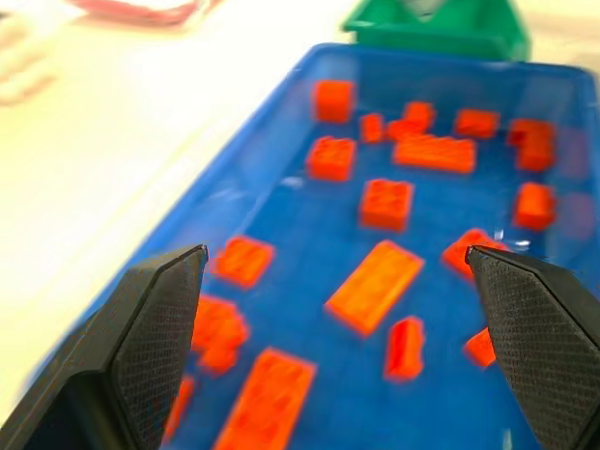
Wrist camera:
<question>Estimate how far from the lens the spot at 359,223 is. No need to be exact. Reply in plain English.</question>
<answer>The spot at 359,223 appears at a camera distance of 28 centimeters.</answer>
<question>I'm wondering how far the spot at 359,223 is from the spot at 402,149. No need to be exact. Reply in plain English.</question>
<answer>The distance of the spot at 402,149 from the spot at 359,223 is about 8 centimeters.</answer>
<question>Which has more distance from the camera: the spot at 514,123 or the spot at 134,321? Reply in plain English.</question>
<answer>Between the spot at 134,321 and the spot at 514,123, the object deeper in the scene is the spot at 514,123.</answer>
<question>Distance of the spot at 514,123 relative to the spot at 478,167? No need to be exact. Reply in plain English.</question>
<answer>A string stretched from the spot at 478,167 to the spot at 514,123 would measure 6 centimeters.</answer>
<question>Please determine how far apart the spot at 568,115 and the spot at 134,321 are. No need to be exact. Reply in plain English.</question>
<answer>The spot at 568,115 and the spot at 134,321 are 35 centimeters apart.</answer>
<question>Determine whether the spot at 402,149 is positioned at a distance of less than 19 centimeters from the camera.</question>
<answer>no</answer>
